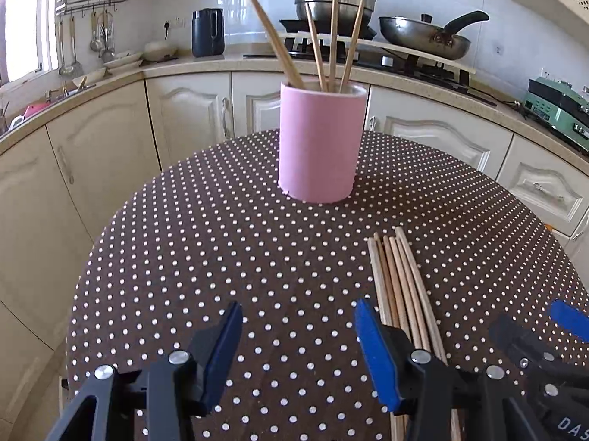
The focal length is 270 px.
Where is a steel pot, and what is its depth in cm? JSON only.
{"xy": [425, 36], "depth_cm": 53.4}
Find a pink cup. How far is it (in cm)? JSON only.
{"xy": [322, 126], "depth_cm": 21.0}
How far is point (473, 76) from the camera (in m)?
0.816
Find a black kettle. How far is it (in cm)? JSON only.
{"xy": [208, 21], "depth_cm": 77.0}
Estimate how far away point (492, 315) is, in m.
0.170
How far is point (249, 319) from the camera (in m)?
0.167
